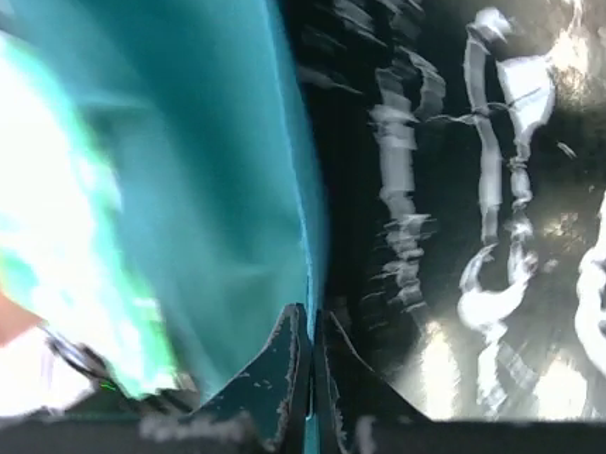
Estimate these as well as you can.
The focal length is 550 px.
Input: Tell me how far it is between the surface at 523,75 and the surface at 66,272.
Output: 15.5 inches
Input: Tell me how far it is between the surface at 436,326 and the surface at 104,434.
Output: 7.3 inches
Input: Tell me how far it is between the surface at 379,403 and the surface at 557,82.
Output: 3.9 inches
